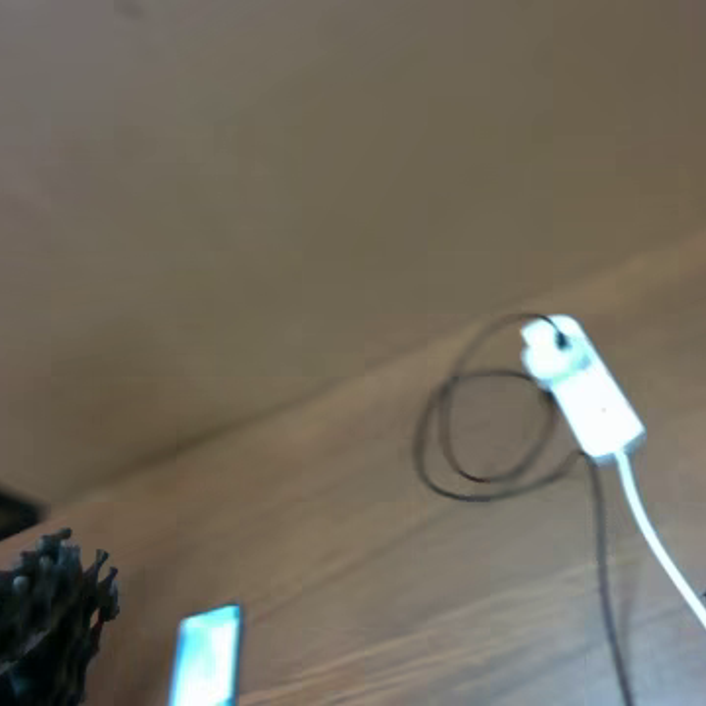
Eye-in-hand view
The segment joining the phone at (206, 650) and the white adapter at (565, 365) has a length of 50.7 cm.
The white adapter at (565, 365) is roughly 6.7 cm across.
